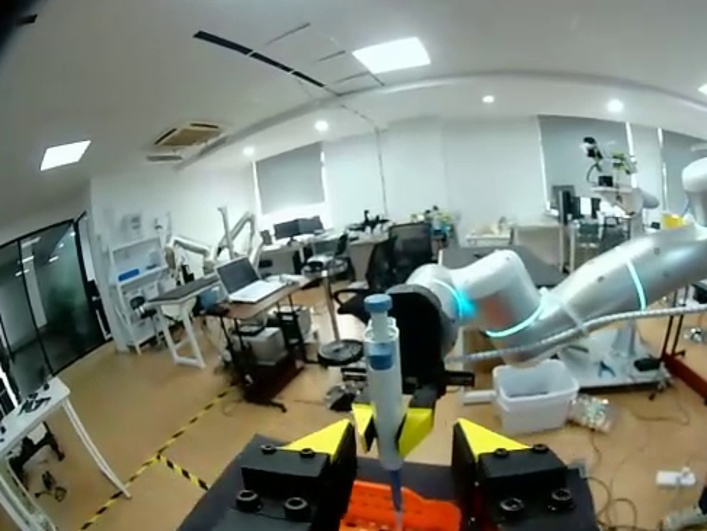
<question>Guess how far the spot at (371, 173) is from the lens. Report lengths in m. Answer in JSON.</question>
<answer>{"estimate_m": 5.13}</answer>
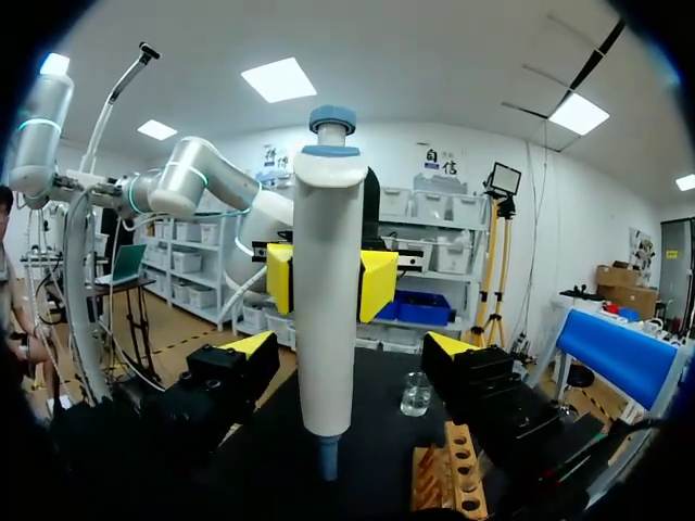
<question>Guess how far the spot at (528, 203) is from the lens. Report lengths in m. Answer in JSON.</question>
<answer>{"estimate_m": 2.00}</answer>
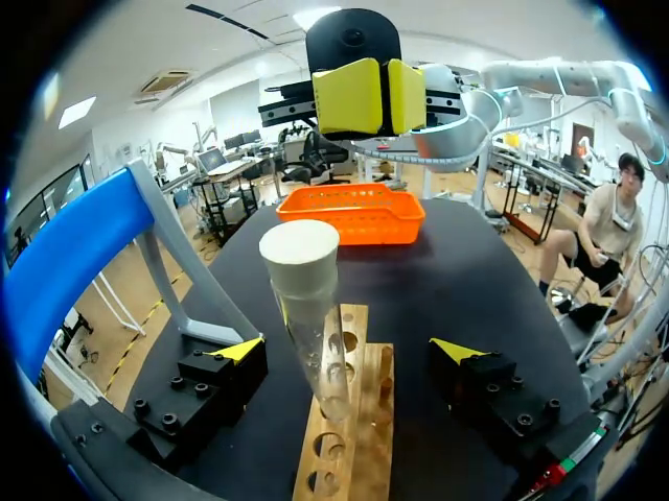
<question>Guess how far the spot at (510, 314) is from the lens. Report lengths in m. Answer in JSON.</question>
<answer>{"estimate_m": 0.27}</answer>
